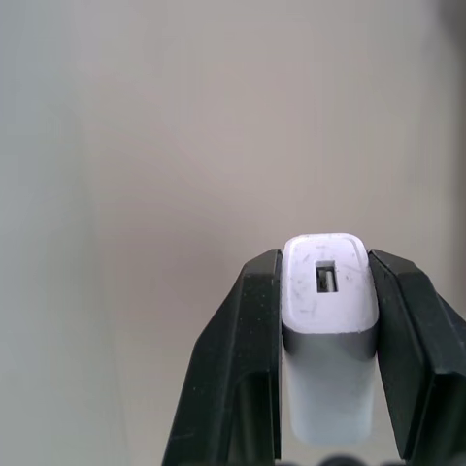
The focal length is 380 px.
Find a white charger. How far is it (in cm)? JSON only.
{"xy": [328, 298], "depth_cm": 8.5}
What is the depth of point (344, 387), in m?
0.089
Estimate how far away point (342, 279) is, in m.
0.089
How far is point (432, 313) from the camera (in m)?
0.067
